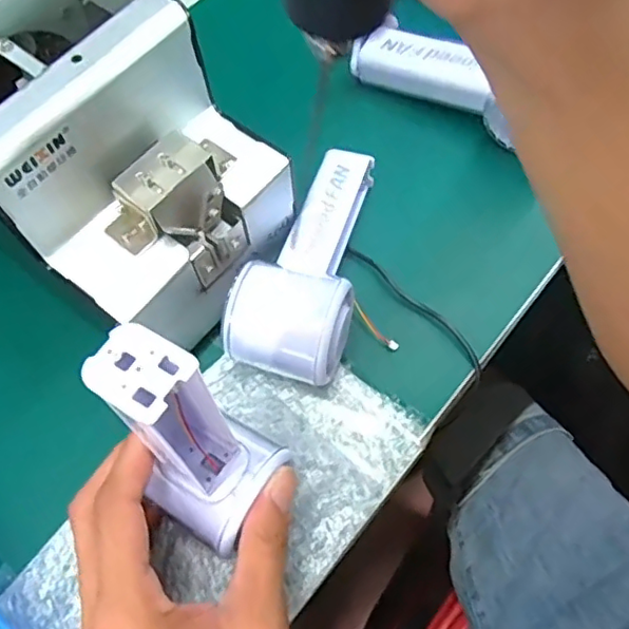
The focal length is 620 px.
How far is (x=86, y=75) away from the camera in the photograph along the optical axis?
274 millimetres

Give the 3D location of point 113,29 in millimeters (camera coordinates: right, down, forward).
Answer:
(-90, -127, 278)

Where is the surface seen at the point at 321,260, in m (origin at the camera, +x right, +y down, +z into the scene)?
(0.004, -0.030, 0.345)

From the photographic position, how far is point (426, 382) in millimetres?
358

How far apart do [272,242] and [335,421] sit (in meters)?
0.107

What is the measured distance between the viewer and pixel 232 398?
13.82 inches

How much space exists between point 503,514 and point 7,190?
45.1 centimetres

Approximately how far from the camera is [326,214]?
14.40 inches

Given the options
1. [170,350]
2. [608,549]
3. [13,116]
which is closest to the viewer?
[170,350]

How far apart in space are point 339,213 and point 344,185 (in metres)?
0.022

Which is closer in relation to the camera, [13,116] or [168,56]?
[13,116]

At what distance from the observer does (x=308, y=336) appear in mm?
317

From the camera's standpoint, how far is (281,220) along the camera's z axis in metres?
0.357

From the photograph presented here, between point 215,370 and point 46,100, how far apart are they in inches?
6.50

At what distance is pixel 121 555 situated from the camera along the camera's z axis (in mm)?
244

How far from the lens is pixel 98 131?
302 mm

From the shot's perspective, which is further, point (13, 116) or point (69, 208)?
point (69, 208)

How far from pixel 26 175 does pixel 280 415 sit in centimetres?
17.4

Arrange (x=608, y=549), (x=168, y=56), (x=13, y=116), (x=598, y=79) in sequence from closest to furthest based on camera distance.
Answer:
(x=598, y=79) → (x=13, y=116) → (x=168, y=56) → (x=608, y=549)

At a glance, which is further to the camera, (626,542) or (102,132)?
(626,542)

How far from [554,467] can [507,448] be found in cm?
4.2

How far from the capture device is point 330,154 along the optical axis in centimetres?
39.5

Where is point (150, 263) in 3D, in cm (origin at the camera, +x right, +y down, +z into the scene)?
(-8.0, -2.5, 30.3)
